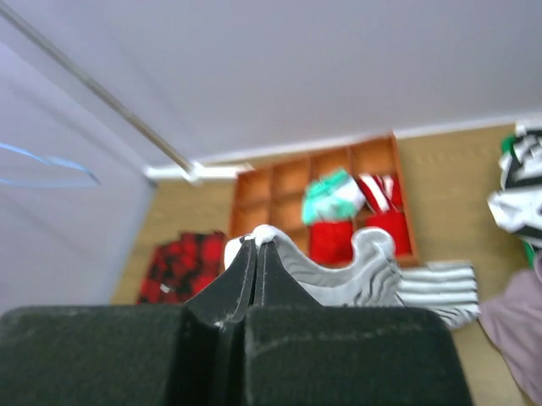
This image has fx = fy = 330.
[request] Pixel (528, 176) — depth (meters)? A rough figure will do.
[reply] Approx. 0.45 m
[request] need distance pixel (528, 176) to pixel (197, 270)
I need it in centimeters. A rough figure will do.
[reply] Approx. 58 cm
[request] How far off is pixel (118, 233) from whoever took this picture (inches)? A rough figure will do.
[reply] Approx. 34 in
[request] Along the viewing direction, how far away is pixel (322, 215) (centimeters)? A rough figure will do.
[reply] Approx. 58 cm
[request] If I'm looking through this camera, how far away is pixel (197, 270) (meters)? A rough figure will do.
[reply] Approx. 0.68 m
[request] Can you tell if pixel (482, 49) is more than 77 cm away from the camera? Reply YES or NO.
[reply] NO
